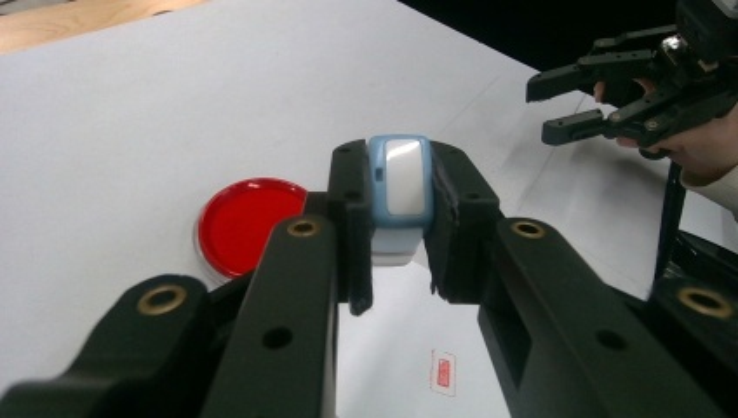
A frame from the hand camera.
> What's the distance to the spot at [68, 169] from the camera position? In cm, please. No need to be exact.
24 centimetres.
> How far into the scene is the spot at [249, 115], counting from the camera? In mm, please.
303 millimetres.
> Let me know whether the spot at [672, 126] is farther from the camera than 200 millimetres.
Yes.
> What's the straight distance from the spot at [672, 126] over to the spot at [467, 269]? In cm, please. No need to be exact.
26 centimetres.
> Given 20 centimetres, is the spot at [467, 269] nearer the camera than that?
Yes.
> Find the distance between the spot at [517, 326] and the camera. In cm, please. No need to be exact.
8 centimetres.
